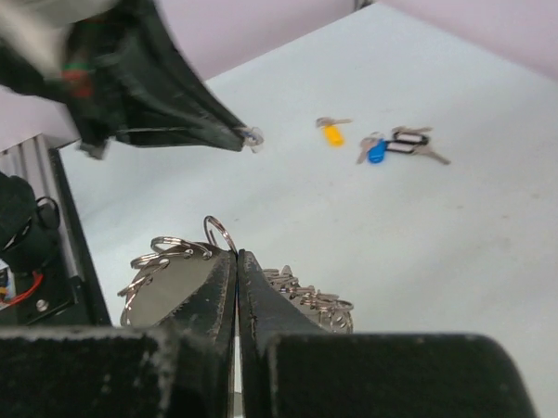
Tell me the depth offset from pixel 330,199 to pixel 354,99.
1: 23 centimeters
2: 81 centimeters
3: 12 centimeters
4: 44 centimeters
3

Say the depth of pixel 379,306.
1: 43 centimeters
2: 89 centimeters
1

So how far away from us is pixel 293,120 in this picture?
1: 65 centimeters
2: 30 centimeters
1

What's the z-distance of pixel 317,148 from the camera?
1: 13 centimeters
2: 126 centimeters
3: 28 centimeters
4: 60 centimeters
4

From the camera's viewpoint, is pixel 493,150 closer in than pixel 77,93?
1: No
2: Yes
1

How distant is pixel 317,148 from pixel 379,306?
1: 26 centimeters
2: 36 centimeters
1

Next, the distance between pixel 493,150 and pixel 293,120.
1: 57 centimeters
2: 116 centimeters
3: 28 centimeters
3

